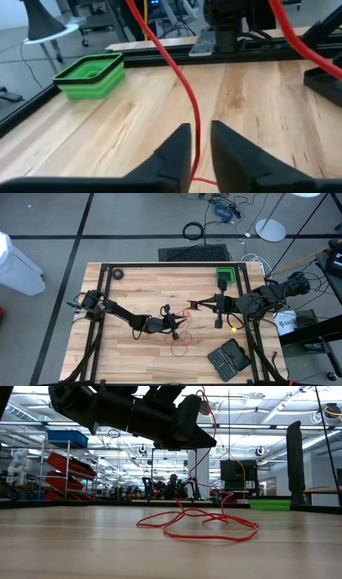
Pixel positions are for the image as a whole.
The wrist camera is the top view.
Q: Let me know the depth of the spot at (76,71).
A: Approximately 0.52 metres.
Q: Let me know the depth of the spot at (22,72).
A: Approximately 3.06 metres.
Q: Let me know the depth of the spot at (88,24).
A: Approximately 3.02 metres.
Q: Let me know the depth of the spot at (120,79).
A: Approximately 0.50 metres.
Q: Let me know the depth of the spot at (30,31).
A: Approximately 1.60 metres.
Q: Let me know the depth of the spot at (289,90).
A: Approximately 0.35 metres.
